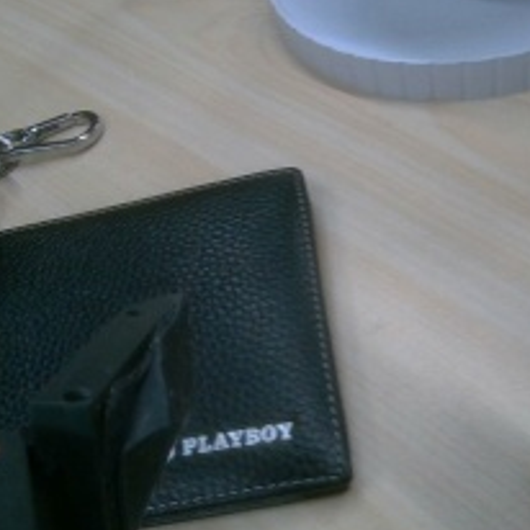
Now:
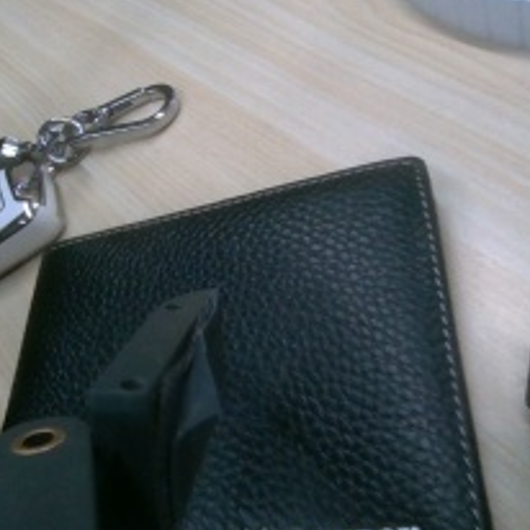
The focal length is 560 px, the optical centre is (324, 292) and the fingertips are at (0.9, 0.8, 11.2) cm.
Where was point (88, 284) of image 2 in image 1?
[23, 264]
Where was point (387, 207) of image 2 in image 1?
[273, 203]
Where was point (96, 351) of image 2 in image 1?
[25, 325]
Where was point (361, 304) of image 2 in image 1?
[251, 274]
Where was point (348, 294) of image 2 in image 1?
[242, 265]
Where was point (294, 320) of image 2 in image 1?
[197, 286]
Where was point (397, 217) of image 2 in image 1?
[280, 210]
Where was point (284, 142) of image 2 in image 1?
[192, 159]
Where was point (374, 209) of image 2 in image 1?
[263, 204]
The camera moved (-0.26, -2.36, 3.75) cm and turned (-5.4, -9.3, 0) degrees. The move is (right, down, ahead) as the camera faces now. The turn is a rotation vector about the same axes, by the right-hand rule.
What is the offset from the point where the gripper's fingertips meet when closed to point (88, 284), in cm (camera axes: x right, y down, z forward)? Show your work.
In image 1: (23, 264)
Lens distortion: small
Without the rotation = (23, 264) rotated by (5.4, 9.3, 0) degrees = (130, 214)
Shift in y = 214 − 284 = -70 px
Pixels from centre = 214 − 292 = -78 px
Depth = (focal length × move down − pixels from centre × move ahead) ÷ shift = (560 × (-2.36) − (-78) × 3.75) ÷ (-70) = (-1321.6 − (-292.5)) ÷ (-70) = -1029.1 ÷ (-70) = 14.7 cm
Right of the camera = (x − centre x) × depth ÷ focal length = (88 − 324) × 14.7 ÷ 560 = -6.2 cm
Down from the camera = (y − centre y) × depth ÷ focal length = (284 − 292) × 14.7 ÷ 560 = -0.2 cm
From the fingertips = (right, down, depth) − fingertips = (-6.2, -0.2, 14.7) − (0.9, 0.8, 11.2) = (-7.1, -1.0, 3.5) cm
Between the fingers? no
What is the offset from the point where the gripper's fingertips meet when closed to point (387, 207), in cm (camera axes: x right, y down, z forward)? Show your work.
In image 1: (273, 203)
Lens distortion: small
Without the rotation = (273, 203) rotated by (5.4, 9.3, 0) degrees = (364, 148)
Shift in y = 148 − 207 = -59 px
Pixels from centre = 148 − 292 = -144 px
Depth = (focal length × move down − pixels from centre × move ahead) ÷ shift = (560 × (-2.36) − (-144) × 3.75) ÷ (-59) = (-1321.6 − (-540)) ÷ (-59) = -781.6 ÷ (-59) = 13.2 cm
Right of the camera = (x − centre x) × depth ÷ focal length = (387 − 324) × 13.2 ÷ 560 = 1.5 cm
Down from the camera = (y − centre y) × depth ÷ focal length = (207 − 292) × 13.2 ÷ 560 = -2.0 cm
From the fingertips = (right, down, depth) − fingertips = (1.5, -2.0, 13.2) − (0.9, 0.8, 11.2) = (0.6, -2.8, 2.0) cm
Between the fingers? no
